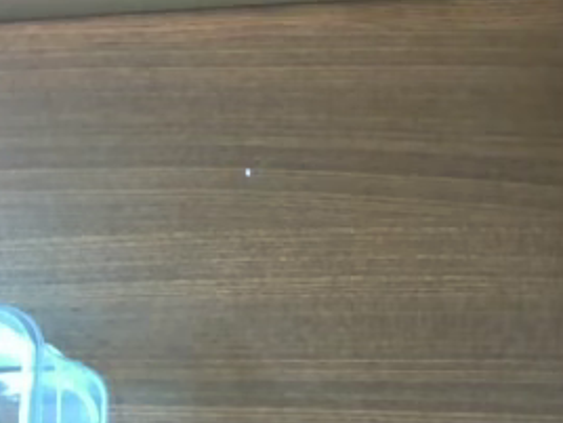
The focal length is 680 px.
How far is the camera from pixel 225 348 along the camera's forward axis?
353 mm

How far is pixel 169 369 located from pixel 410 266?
137 mm

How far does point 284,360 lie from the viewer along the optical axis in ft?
1.14

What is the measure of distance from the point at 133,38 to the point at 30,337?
220 millimetres

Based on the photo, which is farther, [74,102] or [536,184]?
[74,102]

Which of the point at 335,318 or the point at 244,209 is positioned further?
the point at 244,209

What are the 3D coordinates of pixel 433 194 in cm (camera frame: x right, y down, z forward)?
(8.4, -0.9, 36.8)

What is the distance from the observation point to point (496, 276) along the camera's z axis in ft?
1.14

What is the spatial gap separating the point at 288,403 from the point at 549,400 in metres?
0.13

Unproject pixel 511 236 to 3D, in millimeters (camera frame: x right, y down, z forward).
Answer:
(123, 13, 354)

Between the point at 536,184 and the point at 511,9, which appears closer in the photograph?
the point at 536,184

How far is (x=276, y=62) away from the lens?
40.8 centimetres

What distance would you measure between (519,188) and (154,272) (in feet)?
0.67

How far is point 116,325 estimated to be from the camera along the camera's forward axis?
14.39 inches

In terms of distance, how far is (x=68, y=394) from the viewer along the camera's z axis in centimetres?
35.3

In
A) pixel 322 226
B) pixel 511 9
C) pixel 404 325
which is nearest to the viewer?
pixel 404 325

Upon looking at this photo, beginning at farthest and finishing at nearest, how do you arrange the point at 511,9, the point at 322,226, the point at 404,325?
the point at 511,9 → the point at 322,226 → the point at 404,325

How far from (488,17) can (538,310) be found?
176 millimetres

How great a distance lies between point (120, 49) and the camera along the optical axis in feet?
1.39

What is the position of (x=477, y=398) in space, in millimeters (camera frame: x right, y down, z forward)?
(99, 94, 327)

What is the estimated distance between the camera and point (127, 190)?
15.42 inches

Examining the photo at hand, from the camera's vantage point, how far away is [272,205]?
1.240ft

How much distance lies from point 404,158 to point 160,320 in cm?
15.8
